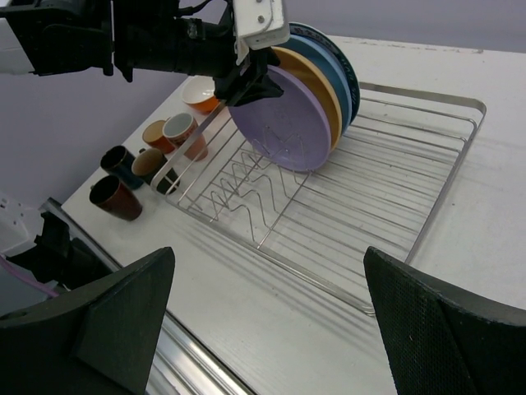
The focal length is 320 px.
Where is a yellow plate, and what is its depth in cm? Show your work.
Pixel: (294, 63)
Edge pixels: (289, 49), (340, 133)
Span in pixels = √((340 − 289)² + (133 − 49)²) = 98 px
Actual span ≈ 13.4 cm
Distance from the camera = focal length × actual span / span in pixels = 320 × 13.4 / 98 = 43.8 cm
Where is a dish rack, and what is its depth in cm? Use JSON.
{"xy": [379, 191], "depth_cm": 50.4}
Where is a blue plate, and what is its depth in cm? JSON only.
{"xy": [313, 51], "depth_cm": 43.6}
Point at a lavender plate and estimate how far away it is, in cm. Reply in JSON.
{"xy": [288, 127], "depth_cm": 51.1}
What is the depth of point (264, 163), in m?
0.614
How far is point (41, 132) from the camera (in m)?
0.714
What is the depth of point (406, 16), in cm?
67.3
